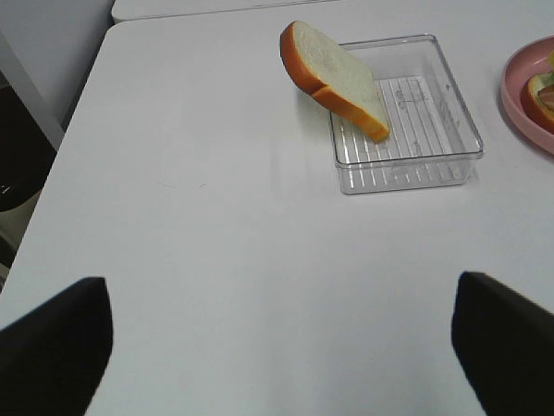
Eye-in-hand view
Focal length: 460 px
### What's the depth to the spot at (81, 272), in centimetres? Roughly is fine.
42 cm, roughly.

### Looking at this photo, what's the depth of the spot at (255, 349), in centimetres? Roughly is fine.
Close to 36 cm.

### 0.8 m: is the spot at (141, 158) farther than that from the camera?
No

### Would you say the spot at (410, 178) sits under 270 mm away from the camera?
No

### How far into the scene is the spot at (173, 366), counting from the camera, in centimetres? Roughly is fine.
Somewhere near 36 cm.

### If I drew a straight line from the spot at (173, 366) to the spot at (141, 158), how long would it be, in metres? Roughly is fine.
About 0.24 m.

